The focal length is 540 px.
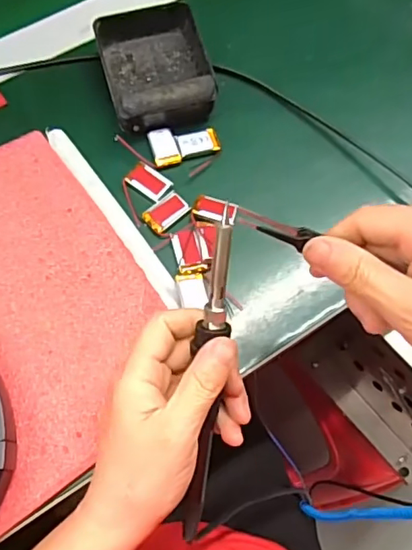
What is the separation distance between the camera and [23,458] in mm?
313

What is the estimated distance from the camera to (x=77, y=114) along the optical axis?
42.1 cm

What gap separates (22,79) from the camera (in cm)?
43.0

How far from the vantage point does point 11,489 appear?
1.006 ft

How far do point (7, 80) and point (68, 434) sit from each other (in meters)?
0.28

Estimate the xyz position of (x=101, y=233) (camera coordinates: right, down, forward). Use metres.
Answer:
(-0.073, -0.029, 0.375)

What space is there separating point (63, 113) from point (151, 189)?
10.1 centimetres

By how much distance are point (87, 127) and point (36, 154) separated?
48 mm

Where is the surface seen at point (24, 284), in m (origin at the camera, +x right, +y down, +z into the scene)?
(-0.123, 0.007, 0.356)

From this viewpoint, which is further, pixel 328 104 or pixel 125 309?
pixel 328 104

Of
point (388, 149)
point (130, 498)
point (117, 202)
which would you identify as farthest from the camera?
point (388, 149)

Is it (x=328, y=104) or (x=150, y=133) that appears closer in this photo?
(x=150, y=133)

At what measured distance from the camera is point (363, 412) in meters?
0.66

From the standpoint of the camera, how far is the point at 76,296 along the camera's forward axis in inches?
14.02

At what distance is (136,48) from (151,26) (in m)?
0.02

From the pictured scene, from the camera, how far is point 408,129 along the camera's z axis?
444 millimetres

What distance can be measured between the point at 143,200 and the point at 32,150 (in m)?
0.09

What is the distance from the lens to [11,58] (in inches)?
17.04

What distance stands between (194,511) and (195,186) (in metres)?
0.22

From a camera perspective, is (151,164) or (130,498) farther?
(151,164)

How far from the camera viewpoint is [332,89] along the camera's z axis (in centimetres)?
46.1

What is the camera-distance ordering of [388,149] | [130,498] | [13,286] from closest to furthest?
[130,498] < [13,286] < [388,149]

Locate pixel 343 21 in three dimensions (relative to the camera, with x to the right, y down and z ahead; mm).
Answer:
(121, -224, 490)
